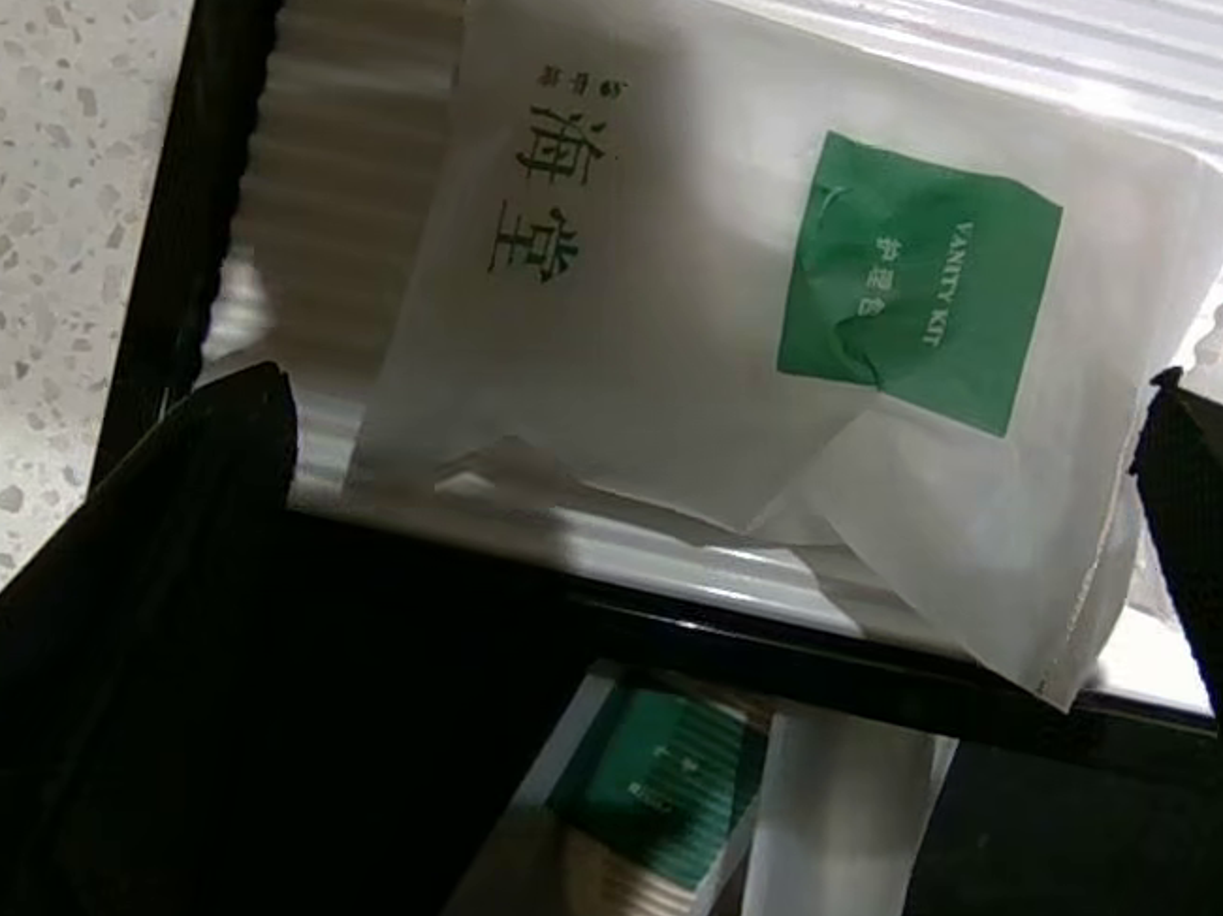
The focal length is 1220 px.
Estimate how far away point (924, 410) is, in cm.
15.5
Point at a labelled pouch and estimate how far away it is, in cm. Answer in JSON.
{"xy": [811, 281], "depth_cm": 15.3}
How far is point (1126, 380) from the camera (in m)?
0.157
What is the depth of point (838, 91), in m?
0.154
